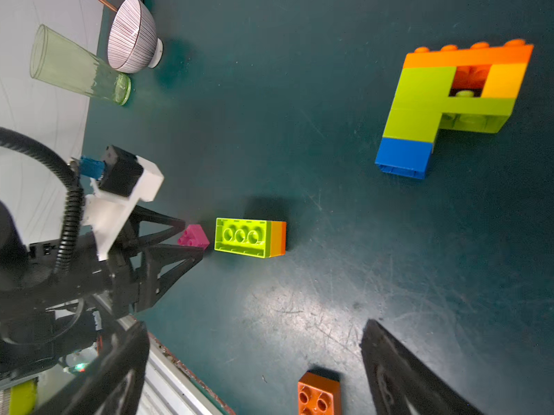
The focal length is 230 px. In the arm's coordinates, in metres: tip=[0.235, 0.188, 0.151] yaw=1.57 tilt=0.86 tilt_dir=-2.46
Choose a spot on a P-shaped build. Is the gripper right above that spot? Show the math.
P-shaped build: at (434, 104)
Spot straight below the gripper: (347, 286)
Gap right in the picture ≈ 0.072 m
Gap up in the picture ≈ 0.123 m
Picture right, in the arm's axes = (cos(yaw), sin(yaw)) = (cos(1.57), sin(1.57)) = (0.001, 1.000)
Picture up, in the arm's axes = (-sin(yaw), cos(yaw)) = (-1.000, 0.001)
Move = gap right × picture right + gap up × picture up = 0.072 × (0.001, 1.000) + 0.123 × (-1.000, 0.001) = (-0.123, 0.072) m
Target = tip + move = (0.235, 0.188) + (-0.123, 0.072) = (0.112, 0.260) m
Length of the move = √((-0.123)² + 0.072²) = 0.143 m
Lined up (within 0.02 m)? 0.143 ≥ 0.02, so no
